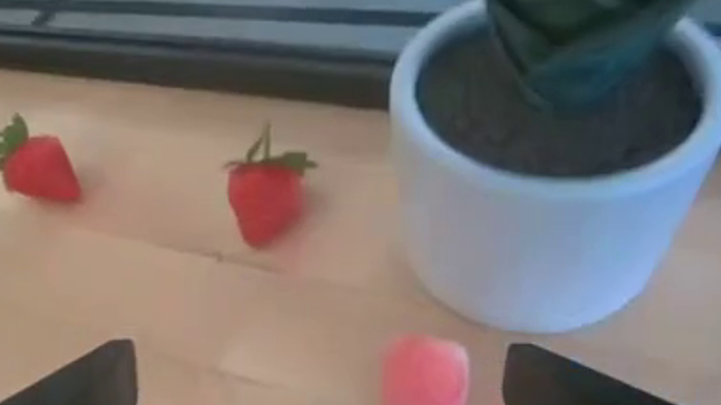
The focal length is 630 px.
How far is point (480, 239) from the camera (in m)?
0.189
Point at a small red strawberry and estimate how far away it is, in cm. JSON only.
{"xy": [31, 157], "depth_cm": 29.5}
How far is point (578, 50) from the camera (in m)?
0.152
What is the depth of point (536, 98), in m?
0.177
